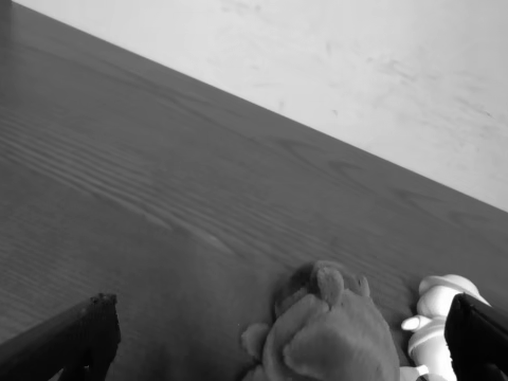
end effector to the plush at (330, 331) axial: 6.1 centimetres
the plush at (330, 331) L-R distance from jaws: right: 2.9 centimetres
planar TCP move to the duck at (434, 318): right: 13.6 centimetres; down: 15.6 centimetres
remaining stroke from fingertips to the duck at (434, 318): 14.7 centimetres
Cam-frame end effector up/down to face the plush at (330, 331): down
